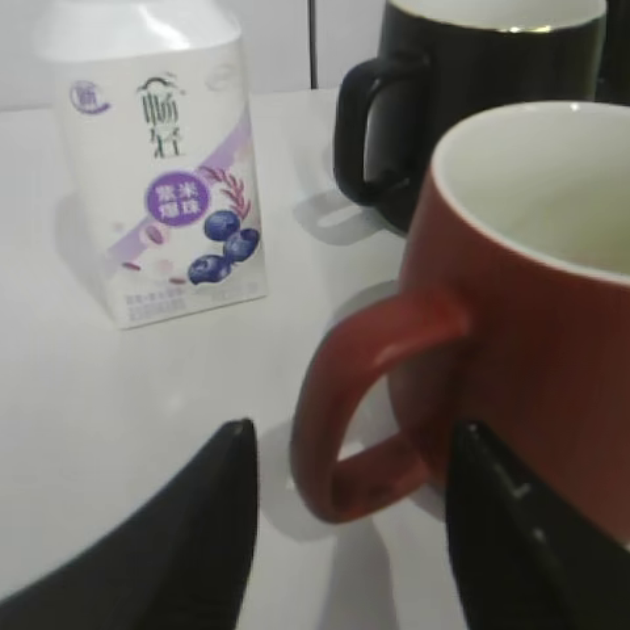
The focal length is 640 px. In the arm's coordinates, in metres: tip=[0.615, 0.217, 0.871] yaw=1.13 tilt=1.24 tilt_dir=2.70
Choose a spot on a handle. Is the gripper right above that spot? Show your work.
Handle: at (407, 324)
Where the gripper would land: (344, 601)
Error right in the picture: about 0.011 m
Error up in the picture: about 0.024 m
Picture right, in the arm's axes = (cos(yaw), sin(yaw)) = (cos(1.13), sin(1.13)) = (0.427, 0.904)
Picture up, in the arm's axes = (-sin(yaw), cos(yaw)) = (-0.904, 0.427)
Move = error right * picture right + error up * picture up = 0.011 * (0.427, 0.904) + 0.024 * (-0.904, 0.427) = (-0.017, 0.020) m
Target = tip + move = (0.615, 0.217) + (-0.017, 0.020) = (0.598, 0.237) m
Length of the move = sqrt((-0.017)^2 + 0.020^2) = 0.026 m
Lined up (within 0.02 m)? 0.026 >= 0.02, so no
